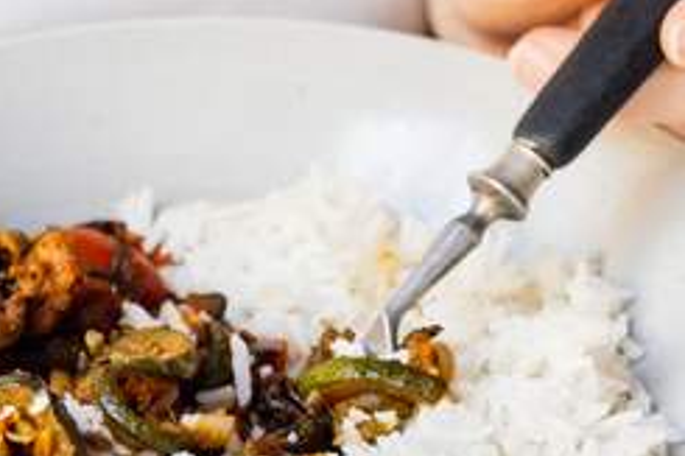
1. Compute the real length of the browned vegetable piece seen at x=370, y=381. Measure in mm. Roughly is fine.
Roughly 34 mm.
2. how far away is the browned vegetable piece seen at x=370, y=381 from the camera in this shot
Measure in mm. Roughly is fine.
Roughly 641 mm.
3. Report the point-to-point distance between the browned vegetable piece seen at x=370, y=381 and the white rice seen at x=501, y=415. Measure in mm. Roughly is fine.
Roughly 34 mm.
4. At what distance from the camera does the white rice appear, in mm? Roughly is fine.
Roughly 650 mm.
